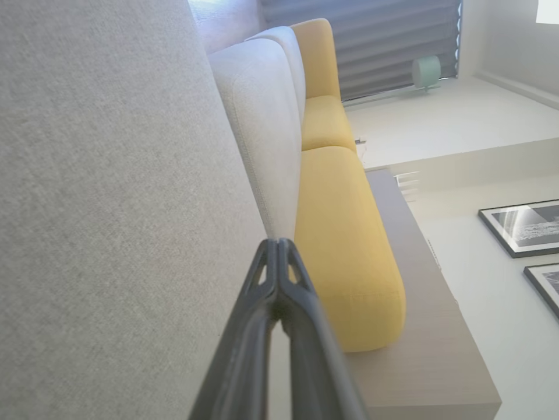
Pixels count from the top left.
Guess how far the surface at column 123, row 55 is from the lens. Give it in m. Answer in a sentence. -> Its depth is about 0.20 metres.
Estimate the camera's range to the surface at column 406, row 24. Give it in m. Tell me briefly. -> About 3.29 metres.
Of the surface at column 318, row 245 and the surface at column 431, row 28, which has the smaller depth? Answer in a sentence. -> That would be the surface at column 318, row 245.
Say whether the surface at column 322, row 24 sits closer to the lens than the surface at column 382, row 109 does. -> yes
